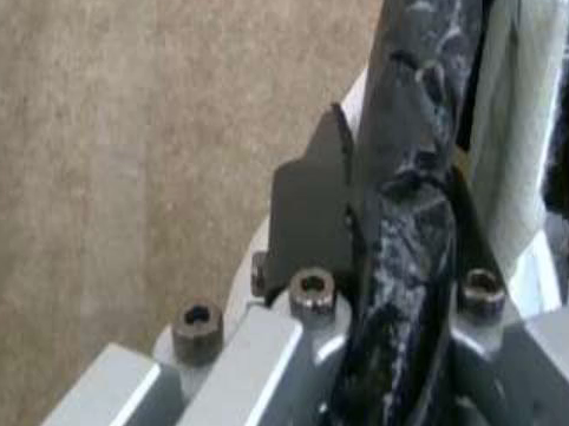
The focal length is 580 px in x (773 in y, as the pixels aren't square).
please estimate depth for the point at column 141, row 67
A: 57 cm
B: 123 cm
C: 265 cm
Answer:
A
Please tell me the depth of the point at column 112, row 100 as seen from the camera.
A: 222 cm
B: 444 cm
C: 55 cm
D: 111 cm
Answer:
C
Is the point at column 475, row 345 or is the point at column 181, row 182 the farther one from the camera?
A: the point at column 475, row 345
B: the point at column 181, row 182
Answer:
B
